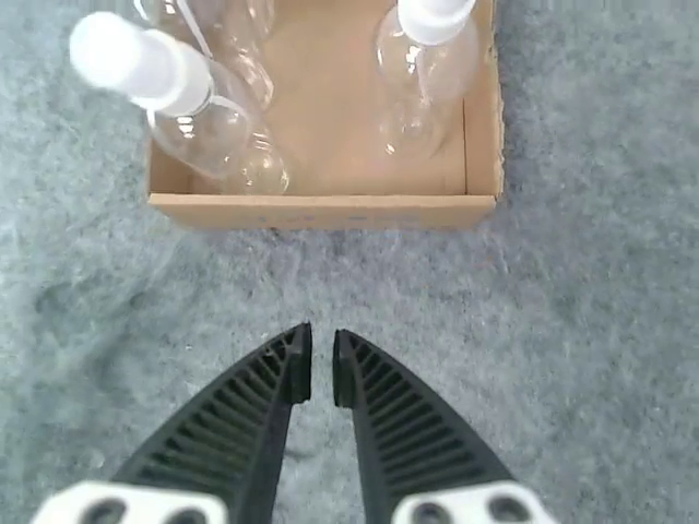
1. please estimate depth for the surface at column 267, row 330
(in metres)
0.271 m
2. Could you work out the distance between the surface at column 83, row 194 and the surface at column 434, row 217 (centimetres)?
19.8 cm
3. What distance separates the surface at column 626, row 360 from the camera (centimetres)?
26.5 cm
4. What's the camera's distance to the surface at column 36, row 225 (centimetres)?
27.7 cm
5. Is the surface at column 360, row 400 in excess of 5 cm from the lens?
Yes
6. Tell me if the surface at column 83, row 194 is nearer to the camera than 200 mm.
No
